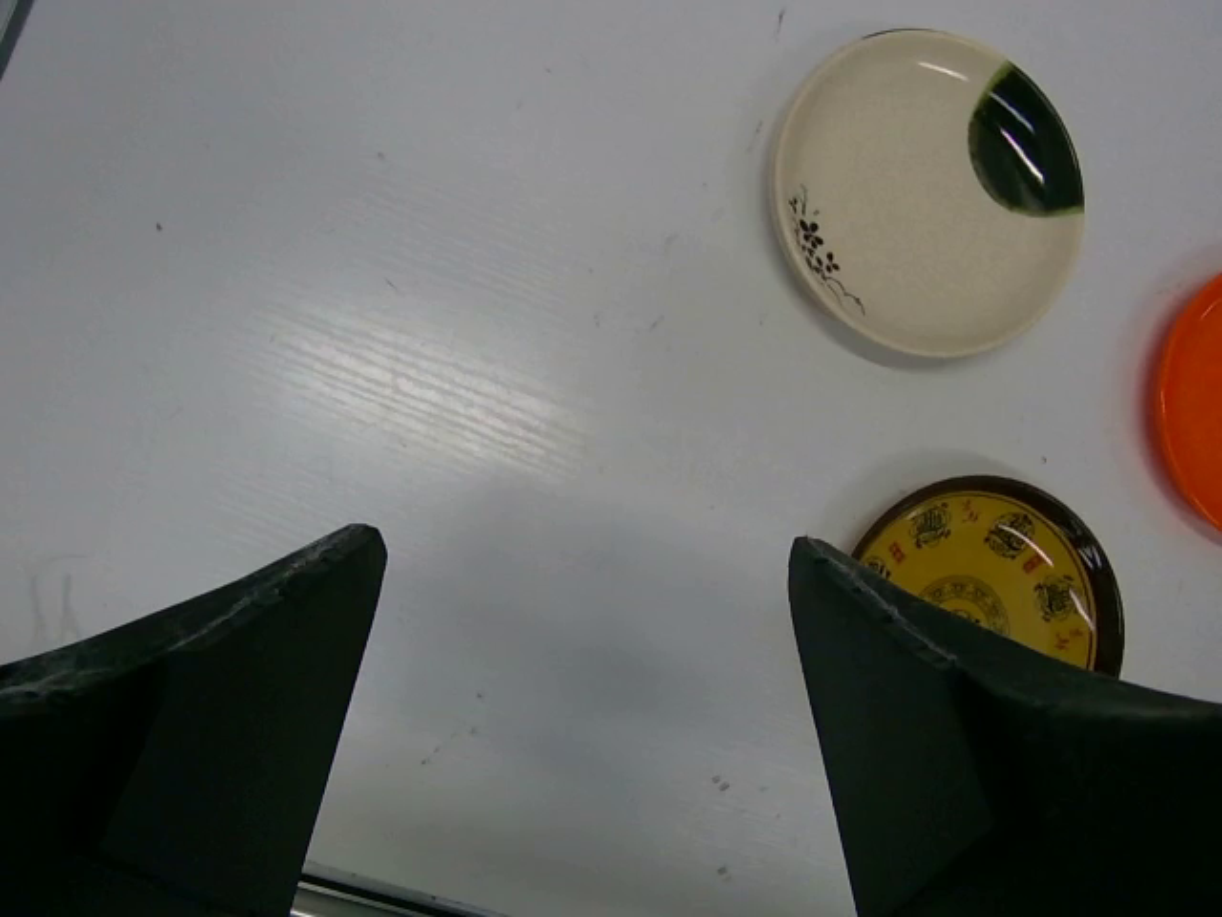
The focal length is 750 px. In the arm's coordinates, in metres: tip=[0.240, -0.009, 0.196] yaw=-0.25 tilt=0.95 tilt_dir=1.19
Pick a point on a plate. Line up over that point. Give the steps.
Plate: at (927, 176)
Where the gripper would land: (528, 526)
Offset right in the picture ≈ 0.185 m
Offset up in the picture ≈ 0.165 m
Picture right, in the arm's axes = (cos(yaw), sin(yaw)) = (cos(-0.25), sin(-0.25)) = (0.969, -0.247)
Picture up, in the arm's axes = (-sin(yaw), cos(yaw)) = (0.247, 0.969)
Move = offset right * picture right + offset up * picture up = 0.185 * (0.969, -0.247) + 0.165 * (0.247, 0.969) = (0.220, 0.114) m
New position = tip + move = (0.240, -0.009) + (0.220, 0.114) = (0.460, 0.105) m
Length of the move = sqrt(0.220^2 + 0.114^2) = 0.248 m
Lined up before moving (within 0.02 m)? 0.248 >= 0.02, so no
